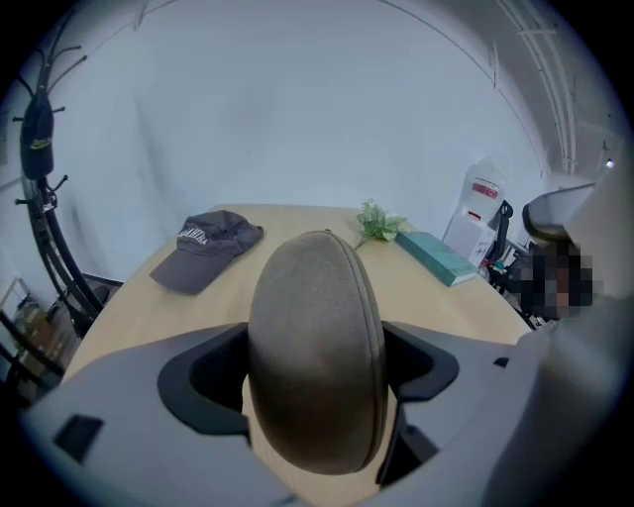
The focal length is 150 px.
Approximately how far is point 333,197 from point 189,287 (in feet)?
2.745

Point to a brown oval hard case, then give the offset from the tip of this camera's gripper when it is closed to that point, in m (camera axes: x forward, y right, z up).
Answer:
(315, 346), offset (-0.043, -0.009, 0.007)

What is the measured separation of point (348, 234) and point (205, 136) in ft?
2.991

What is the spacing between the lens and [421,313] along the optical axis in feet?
0.831

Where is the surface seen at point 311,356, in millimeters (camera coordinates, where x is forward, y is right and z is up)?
(67, -4, -53)

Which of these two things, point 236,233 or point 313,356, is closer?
point 313,356

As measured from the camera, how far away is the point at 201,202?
762 mm

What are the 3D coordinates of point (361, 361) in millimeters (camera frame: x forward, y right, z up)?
(65, 22, -56)

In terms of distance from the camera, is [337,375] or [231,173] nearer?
[337,375]

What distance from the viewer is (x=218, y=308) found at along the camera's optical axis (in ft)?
0.715

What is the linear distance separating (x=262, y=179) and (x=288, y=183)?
0.152m

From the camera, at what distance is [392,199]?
95.3cm

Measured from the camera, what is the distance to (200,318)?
0.194 meters

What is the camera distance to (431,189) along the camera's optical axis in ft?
3.136

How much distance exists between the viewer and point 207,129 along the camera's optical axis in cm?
56.3

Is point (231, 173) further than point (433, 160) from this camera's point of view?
No

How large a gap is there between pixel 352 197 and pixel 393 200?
31.6 cm

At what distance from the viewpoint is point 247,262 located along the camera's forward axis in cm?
33.6
